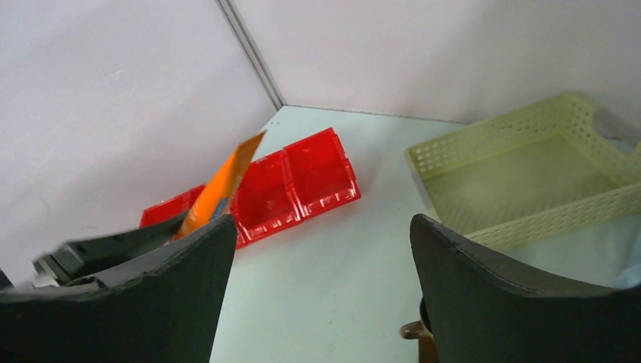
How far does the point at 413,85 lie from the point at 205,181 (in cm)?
61.1

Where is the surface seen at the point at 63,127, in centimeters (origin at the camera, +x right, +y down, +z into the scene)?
(-52.5, -11.3, 65.2)

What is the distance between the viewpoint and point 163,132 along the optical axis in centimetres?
80.7

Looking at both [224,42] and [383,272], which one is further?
[224,42]

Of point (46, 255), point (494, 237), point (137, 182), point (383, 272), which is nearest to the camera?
point (46, 255)

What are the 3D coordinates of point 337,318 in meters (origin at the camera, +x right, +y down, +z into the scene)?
(0.022, 0.210, 0.501)

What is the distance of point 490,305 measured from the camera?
80mm

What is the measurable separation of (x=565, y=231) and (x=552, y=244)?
2.5 centimetres

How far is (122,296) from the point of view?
0.218ft

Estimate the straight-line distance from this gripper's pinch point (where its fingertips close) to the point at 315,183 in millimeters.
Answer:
572

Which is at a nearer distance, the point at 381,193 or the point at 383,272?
the point at 383,272

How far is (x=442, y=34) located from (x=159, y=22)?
62.2cm

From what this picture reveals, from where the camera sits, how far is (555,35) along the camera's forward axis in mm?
493

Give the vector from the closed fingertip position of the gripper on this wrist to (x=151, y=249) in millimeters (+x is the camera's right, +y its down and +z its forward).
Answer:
(-145, 39, 125)

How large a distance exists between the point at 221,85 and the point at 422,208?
639mm

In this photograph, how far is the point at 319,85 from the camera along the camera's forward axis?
0.880 meters

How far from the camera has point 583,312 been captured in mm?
51

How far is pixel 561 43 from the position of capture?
0.496 metres

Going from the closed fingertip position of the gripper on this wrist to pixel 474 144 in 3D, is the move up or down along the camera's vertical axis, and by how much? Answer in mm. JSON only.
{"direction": "up", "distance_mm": 86}

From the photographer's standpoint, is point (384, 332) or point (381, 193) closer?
point (384, 332)

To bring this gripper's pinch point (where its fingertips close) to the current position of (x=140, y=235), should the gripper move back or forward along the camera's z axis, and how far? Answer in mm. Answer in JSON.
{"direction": "forward", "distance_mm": 122}

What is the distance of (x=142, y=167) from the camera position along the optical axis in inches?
30.93

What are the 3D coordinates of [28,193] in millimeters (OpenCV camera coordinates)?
(-580, 20, 634)

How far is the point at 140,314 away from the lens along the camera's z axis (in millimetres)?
73

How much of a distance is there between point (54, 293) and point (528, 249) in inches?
21.31

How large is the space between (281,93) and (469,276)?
0.978 meters

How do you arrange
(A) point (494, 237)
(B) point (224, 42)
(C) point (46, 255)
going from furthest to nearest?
(B) point (224, 42) → (A) point (494, 237) → (C) point (46, 255)
